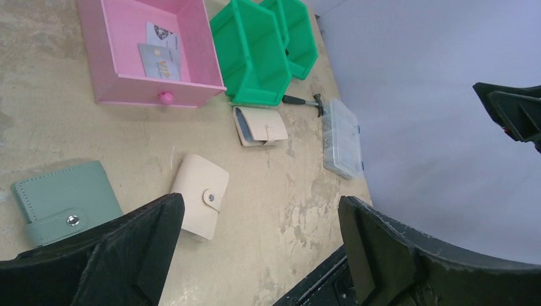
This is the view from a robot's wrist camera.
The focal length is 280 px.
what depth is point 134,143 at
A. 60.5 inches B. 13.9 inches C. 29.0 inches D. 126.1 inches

B.

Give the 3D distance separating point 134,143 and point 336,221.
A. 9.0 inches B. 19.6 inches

B.

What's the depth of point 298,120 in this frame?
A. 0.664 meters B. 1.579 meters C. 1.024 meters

A.

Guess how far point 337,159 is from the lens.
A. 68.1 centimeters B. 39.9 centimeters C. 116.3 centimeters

A.

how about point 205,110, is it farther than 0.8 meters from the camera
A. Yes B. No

B.

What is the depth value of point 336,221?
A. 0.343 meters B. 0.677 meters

B.

